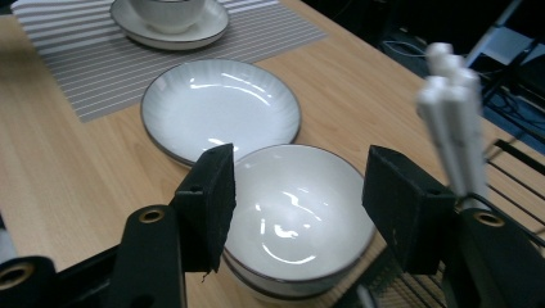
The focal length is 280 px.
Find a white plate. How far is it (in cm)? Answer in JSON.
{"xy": [216, 103], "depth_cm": 35.9}
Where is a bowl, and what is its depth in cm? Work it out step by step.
Pixel: (171, 16)
Edges: (140, 17), (199, 17)
Size in the image = 199 - 140 = 59 px
True size ≈ 8.4 cm
Depth = focal length × true size / size in the image = 280 × 8.4 / 59 = 39.9 cm
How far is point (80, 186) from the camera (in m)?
0.272
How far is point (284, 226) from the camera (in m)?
0.229
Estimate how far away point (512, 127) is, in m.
1.502
